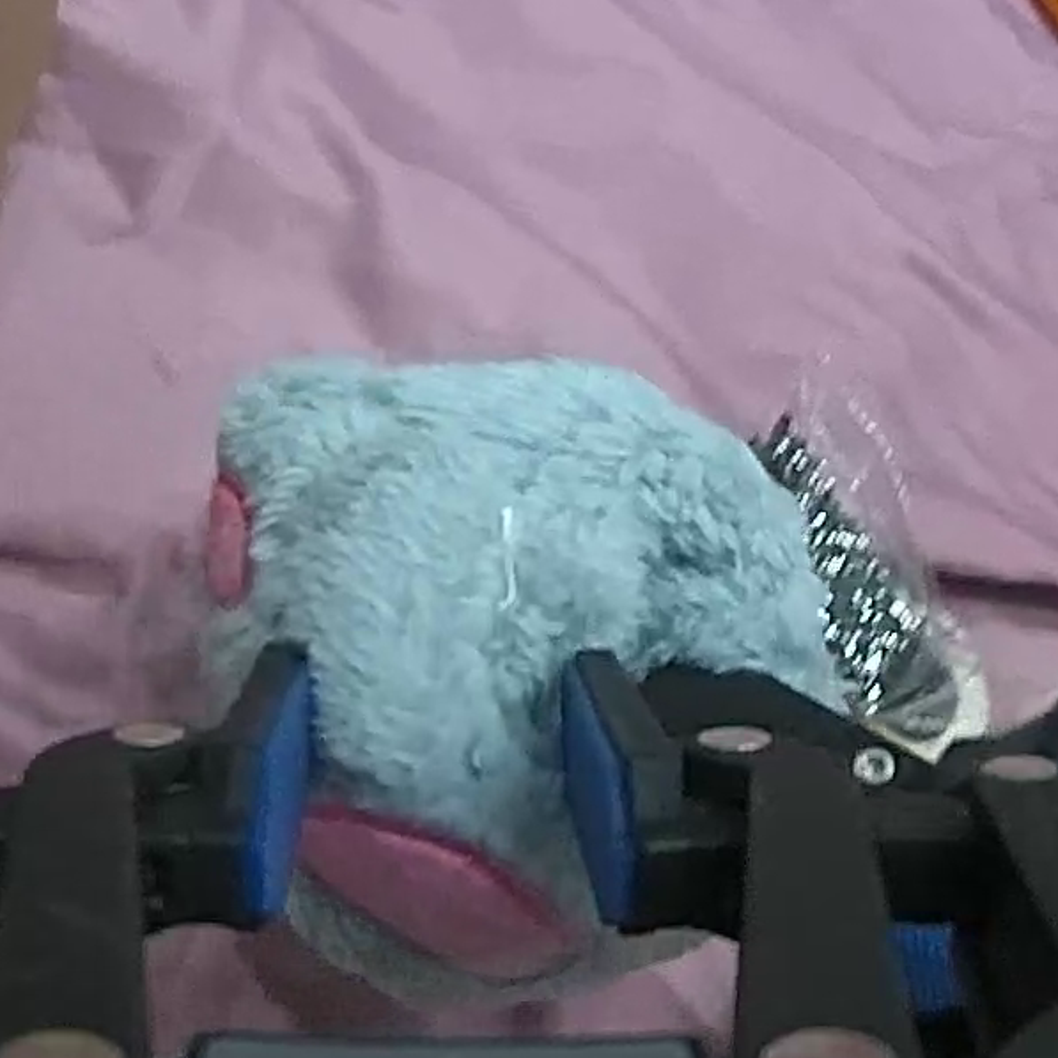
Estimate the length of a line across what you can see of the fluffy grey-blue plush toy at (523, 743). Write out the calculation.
Actual span: about 8.2 cm
Opposite edges: (523, 362), (523, 996)
Apparent span = 996 - 362 = 634 px
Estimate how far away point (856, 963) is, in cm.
6.8
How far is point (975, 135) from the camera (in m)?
0.463
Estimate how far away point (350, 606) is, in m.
0.142
